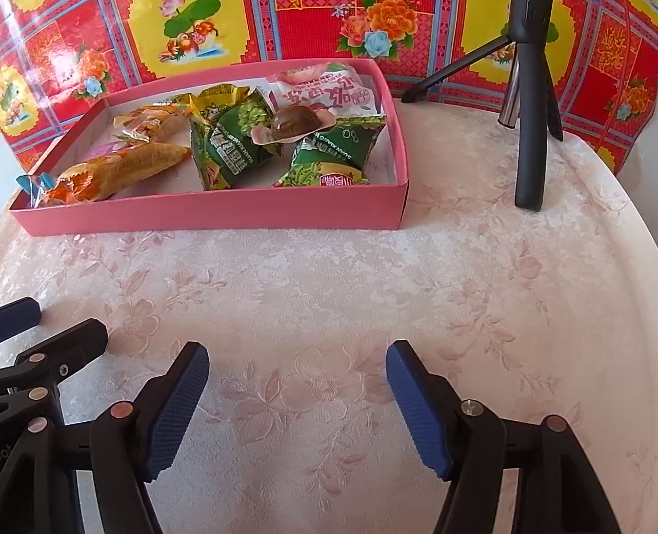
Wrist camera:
What's the distance from my viewpoint to the spot at [416, 203]? Answer in a sentence.
It's 17.4 cm away.
Does the spot at [137, 46] or the spot at [552, 222] sit farther from the camera? Answer in a sentence.
It's the spot at [137, 46].
What distance separates the spot at [285, 96] from the camera? Tell me briefly.
Roughly 19.2 cm from the viewpoint.
